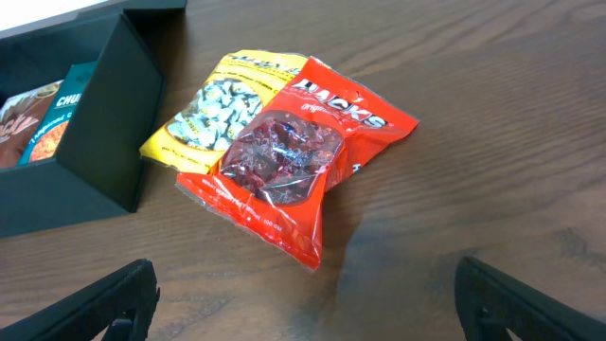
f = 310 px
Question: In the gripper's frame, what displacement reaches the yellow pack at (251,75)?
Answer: 4.7 cm to the left, then 3.2 cm up, then 22.4 cm forward

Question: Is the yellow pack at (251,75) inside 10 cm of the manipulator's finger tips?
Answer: no

